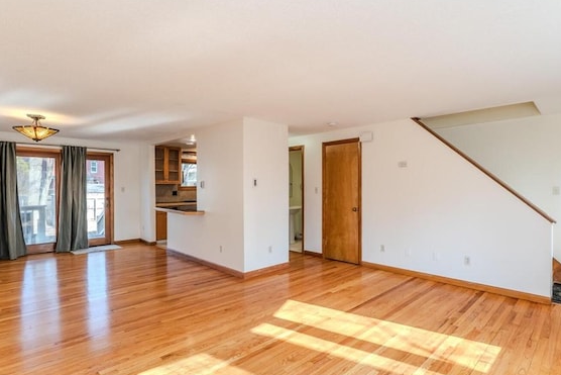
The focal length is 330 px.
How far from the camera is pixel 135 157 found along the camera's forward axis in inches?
303

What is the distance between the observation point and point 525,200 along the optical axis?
378 cm

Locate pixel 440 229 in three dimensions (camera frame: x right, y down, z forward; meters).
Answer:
(2.25, 0.59, 4.51)

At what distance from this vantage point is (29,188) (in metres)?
6.45

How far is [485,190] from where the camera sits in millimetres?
4106

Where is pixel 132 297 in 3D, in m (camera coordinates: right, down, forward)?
(-1.76, 1.31, 3.95)

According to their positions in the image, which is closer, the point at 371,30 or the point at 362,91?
the point at 371,30

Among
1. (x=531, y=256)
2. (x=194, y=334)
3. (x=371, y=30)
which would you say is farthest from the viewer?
(x=531, y=256)

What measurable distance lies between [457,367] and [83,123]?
5678 millimetres

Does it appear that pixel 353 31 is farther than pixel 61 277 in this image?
No

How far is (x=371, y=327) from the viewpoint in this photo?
9.97 feet

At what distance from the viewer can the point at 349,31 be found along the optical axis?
204 centimetres

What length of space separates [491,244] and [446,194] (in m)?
0.83

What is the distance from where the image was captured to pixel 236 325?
10.2ft

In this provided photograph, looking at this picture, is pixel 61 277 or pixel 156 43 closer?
pixel 156 43

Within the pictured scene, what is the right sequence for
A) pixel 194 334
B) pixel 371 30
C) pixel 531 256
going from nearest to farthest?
1. pixel 371 30
2. pixel 194 334
3. pixel 531 256

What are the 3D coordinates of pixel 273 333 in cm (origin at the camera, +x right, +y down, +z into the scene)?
(-6, 132, 296)

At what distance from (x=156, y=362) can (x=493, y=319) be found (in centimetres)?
314

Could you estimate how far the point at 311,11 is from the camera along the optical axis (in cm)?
181

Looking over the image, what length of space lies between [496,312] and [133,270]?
16.3 feet

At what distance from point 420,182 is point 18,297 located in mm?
5382

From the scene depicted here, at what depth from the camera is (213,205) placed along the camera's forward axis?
533cm

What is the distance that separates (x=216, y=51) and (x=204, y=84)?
831 mm
